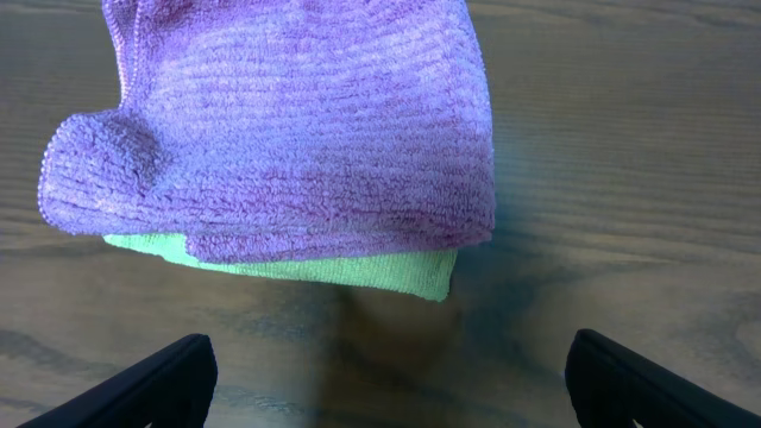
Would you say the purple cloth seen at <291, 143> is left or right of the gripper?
left

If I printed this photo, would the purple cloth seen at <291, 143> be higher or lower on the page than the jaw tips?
In the photo, the purple cloth seen at <291, 143> appears higher than the jaw tips.

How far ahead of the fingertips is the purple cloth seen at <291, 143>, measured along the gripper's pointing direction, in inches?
3.0 inches in the pointing direction.

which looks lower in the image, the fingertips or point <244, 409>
Point <244, 409> is lower in the image.

